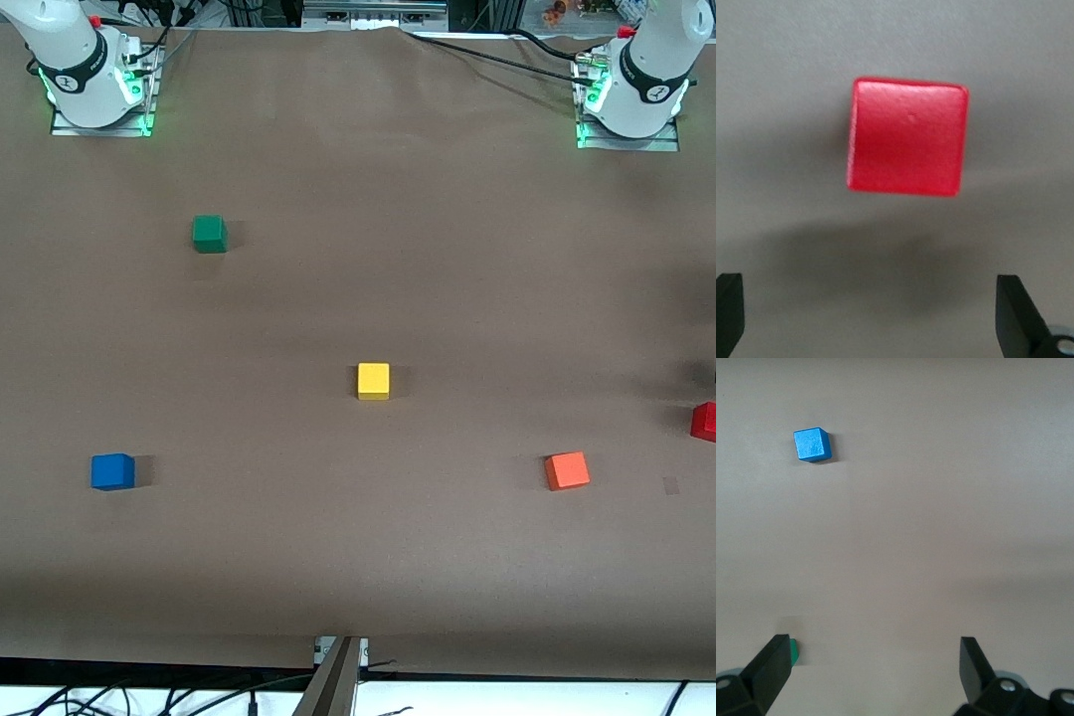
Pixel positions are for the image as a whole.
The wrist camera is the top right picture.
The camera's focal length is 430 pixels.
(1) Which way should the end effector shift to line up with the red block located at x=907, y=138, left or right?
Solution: Right
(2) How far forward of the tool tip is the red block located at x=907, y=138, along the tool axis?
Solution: 23 mm
